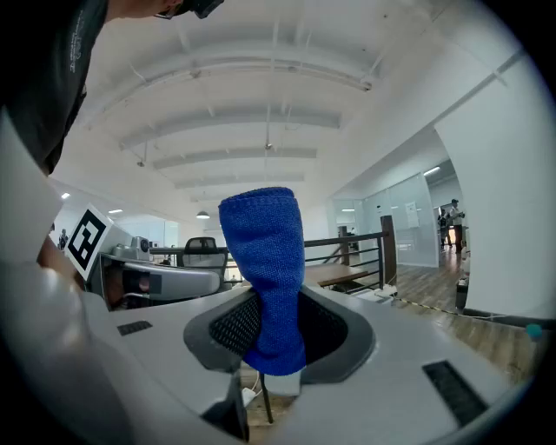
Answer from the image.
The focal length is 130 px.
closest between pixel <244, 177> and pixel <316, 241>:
pixel <316, 241>
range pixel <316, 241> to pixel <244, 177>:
4.18 m
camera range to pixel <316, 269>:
1.22 m
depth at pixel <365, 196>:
4.23 m
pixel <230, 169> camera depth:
4.13 m
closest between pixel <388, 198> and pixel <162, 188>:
pixel <388, 198>
